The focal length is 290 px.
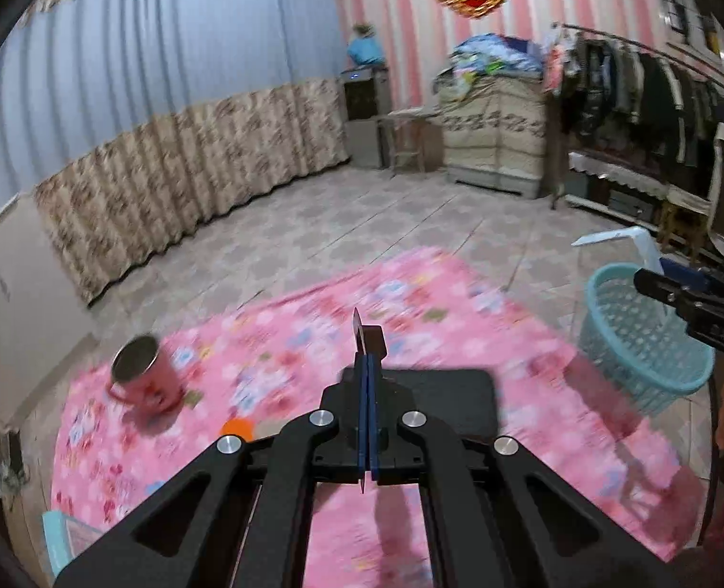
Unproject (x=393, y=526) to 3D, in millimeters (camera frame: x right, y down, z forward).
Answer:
(23, 177, 172)

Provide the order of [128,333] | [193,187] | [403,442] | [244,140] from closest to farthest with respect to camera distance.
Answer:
[403,442]
[128,333]
[193,187]
[244,140]

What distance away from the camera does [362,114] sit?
2.407 metres

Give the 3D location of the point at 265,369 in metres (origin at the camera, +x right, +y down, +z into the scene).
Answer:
(-0.109, 0.085, 0.312)

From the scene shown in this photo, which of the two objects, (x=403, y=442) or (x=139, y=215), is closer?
(x=403, y=442)

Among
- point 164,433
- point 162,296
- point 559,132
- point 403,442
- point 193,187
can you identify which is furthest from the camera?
point 193,187

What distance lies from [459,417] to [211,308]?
1.253 m

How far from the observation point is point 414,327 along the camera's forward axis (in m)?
0.338

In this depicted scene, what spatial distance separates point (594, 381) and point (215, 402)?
1.357ft

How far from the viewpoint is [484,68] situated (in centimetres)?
138.2

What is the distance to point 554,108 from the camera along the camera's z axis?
1418mm

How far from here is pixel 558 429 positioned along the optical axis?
205 mm

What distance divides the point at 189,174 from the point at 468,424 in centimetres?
231.5

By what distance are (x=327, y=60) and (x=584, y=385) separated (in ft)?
10.236

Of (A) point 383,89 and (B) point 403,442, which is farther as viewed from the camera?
(A) point 383,89

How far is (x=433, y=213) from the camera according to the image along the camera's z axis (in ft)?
5.598

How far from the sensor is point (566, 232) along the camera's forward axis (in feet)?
4.522

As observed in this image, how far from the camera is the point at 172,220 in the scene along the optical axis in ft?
5.919

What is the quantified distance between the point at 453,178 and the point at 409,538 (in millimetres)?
2329

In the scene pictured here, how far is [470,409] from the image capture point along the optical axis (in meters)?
0.233

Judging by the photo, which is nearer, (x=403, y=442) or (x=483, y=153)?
(x=403, y=442)

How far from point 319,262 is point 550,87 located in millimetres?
1759

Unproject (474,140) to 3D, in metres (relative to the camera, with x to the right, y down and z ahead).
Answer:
(0.792, -1.080, 1.774)
